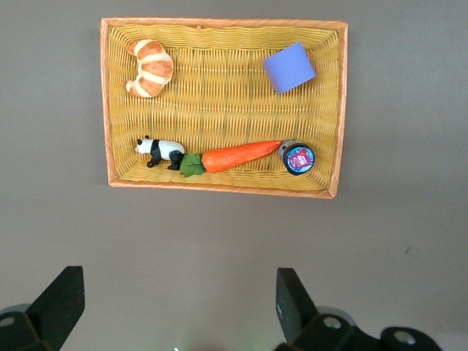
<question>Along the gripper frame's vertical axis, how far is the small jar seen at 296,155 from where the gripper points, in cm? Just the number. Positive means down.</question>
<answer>-4.4</answer>
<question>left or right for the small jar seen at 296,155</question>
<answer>right</answer>
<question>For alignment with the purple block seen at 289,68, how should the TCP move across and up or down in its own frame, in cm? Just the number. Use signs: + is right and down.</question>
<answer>(15.0, -18.1)</answer>
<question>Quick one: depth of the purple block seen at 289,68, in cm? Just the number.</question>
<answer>52.0</answer>
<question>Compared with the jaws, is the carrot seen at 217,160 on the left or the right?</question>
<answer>right</answer>
